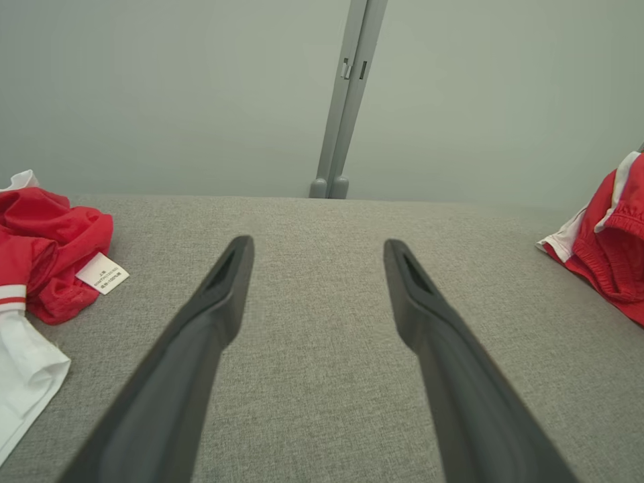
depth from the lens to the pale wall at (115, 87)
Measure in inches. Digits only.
18.7
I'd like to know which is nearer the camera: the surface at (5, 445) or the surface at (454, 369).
surface at (454, 369)
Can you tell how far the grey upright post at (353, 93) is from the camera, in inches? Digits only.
24.7
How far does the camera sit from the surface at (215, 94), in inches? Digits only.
21.3
